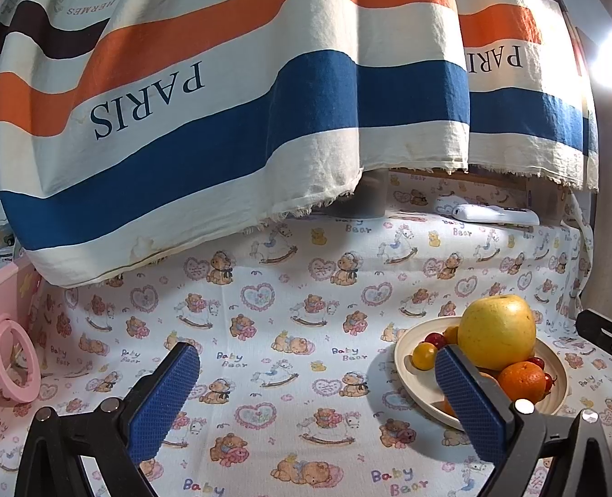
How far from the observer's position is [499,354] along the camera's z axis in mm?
195

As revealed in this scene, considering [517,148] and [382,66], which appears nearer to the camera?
[382,66]

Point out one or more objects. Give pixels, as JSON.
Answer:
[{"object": "cream plate", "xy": [558, 385]}]

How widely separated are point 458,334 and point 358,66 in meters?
0.281

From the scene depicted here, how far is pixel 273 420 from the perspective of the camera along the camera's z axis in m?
0.199

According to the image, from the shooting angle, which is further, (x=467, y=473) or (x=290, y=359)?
(x=290, y=359)

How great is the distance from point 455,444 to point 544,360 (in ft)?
0.533

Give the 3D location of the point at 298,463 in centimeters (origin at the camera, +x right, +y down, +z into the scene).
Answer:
(-0.6, 15.2, 15.7)

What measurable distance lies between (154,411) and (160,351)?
0.269 meters

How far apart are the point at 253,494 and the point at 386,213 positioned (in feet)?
1.088

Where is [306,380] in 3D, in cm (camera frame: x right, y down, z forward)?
(0.0, 12.9, 25.2)

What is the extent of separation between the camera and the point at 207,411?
0.670 ft

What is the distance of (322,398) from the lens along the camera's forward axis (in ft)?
0.741

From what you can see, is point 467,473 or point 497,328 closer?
point 467,473

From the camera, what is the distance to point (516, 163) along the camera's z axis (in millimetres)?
270

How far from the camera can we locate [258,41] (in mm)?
200

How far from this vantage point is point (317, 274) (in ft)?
0.957

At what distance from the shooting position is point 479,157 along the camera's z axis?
1.082 feet
